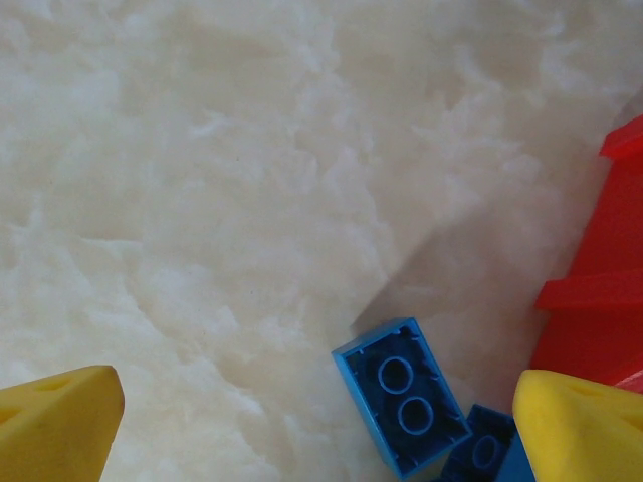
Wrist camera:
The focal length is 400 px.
The Euclidean distance from point (123, 433) to the upside-down blue lego located at (402, 397) measures 10.5cm.
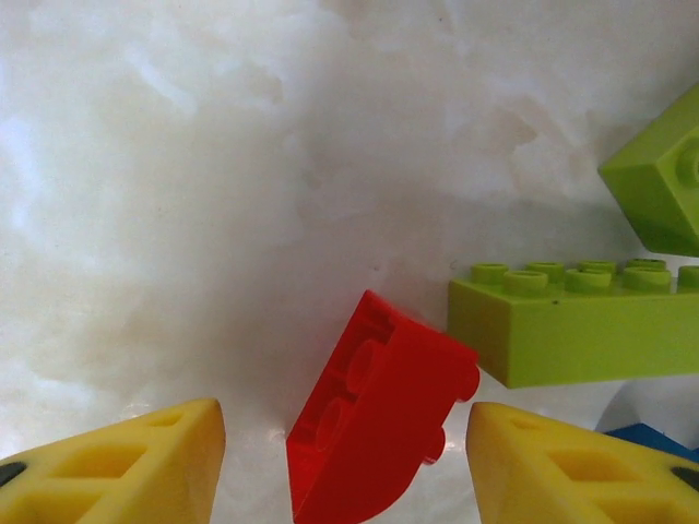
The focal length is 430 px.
The Euclidean distance from the red brick located at (377, 420) to the long lime brick located at (568, 322) measures 4.5cm.
